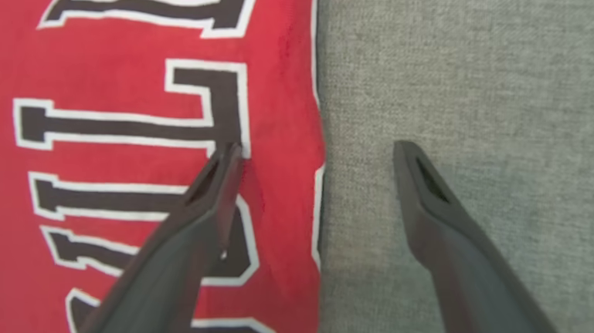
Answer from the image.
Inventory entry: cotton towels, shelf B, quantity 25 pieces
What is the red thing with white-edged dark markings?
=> A piece of red fabric
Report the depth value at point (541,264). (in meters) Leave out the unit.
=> 0.104
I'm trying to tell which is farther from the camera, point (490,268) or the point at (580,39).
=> point at (580,39)
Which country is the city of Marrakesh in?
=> Marrakesh is in Morocco.
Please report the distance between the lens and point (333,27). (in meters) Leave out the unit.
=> 0.110
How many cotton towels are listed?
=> The entry lists 25 pieces.
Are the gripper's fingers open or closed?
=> The gripper's fingers are open, with a gap between them.
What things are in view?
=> A red cloth with dark, white-edged markings, a plain grey fabric surface, and two dark gripper fingers are in view.
